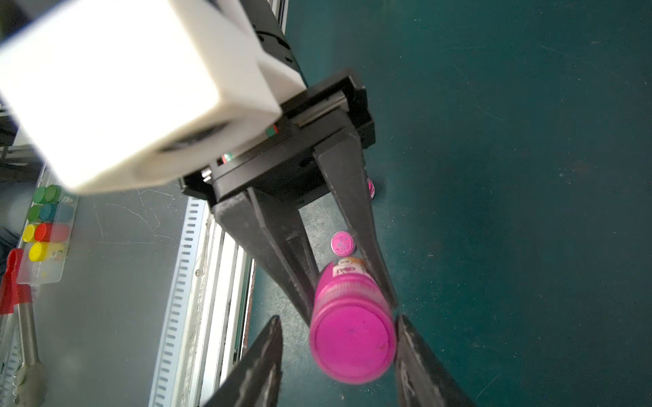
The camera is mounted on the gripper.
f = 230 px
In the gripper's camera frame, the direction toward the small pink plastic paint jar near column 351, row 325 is up.
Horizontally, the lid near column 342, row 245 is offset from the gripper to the right.
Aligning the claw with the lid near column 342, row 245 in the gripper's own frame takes 1.3 centimetres right and 11.1 centimetres down.
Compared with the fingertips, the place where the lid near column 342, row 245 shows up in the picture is higher.
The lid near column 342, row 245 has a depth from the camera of 32.4 centimetres.
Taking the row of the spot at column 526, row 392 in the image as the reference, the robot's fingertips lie above it.
